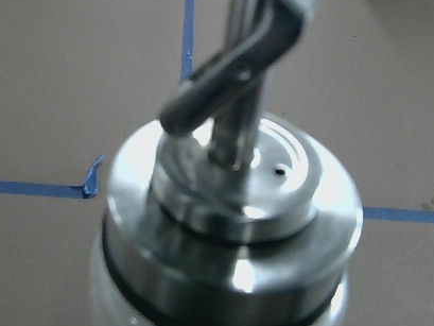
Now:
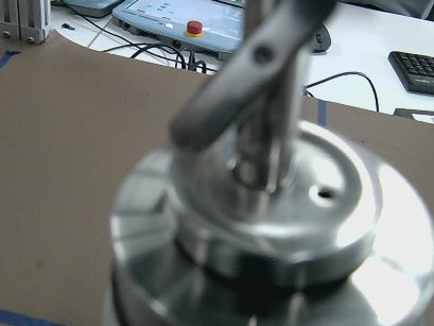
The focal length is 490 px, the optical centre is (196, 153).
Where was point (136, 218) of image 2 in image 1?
moved
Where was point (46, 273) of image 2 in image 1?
out of view
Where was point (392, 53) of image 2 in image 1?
out of view
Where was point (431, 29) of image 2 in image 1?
out of view
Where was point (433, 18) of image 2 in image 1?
out of view
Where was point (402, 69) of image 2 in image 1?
out of view
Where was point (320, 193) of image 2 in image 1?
moved
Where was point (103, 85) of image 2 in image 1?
out of view
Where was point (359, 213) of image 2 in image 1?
moved
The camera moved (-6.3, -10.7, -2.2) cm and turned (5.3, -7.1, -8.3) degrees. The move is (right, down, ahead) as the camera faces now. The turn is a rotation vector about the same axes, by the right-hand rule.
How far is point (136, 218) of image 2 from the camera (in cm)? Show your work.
Same point in image 1: it moved, so can't triangulate
Estimated depth ≈ 15.2 cm
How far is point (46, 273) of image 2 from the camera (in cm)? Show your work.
Same point in image 1: out of view, so can't triangulate
Estimated depth ≈ 37.8 cm
